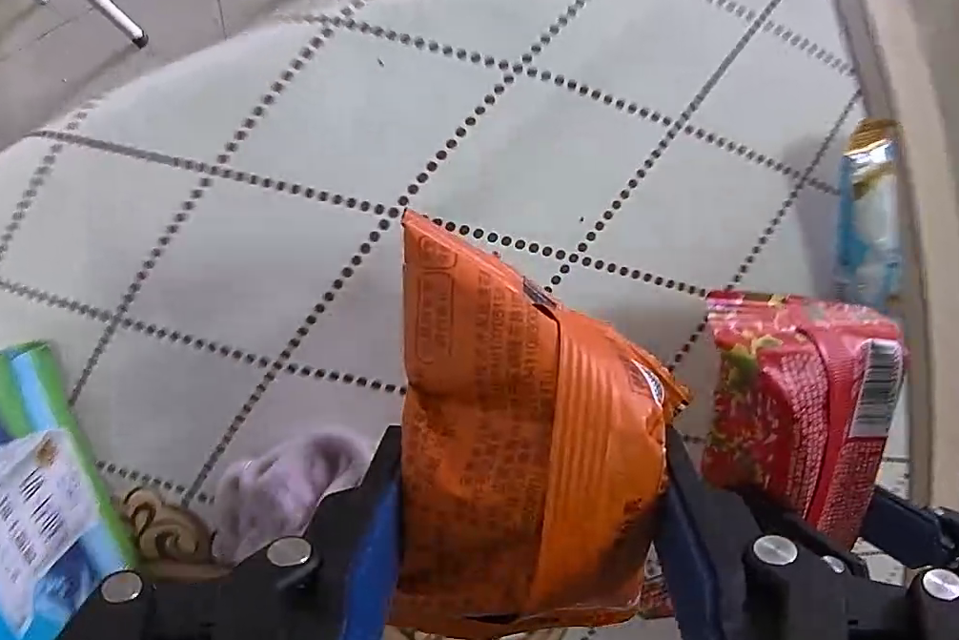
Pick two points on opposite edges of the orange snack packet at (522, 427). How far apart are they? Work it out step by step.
Actual size ≈ 4.8 cm
Edge pixels: (402, 423), (667, 433)
Apparent size = √((667 - 402)² + (433 - 423)²) = 265 px
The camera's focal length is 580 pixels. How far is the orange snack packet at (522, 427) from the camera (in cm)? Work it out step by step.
Depth = focal length · actual size / apparent size = 580 · 4.8 / 265 = 10.5 cm
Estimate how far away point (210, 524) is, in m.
0.18
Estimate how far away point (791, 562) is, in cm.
7.0
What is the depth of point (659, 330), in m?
0.21
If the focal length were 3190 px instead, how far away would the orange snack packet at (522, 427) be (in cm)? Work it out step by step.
Depth = focal length · actual size / apparent size = 3190 · 4.8 / 265 = 57.8 cm
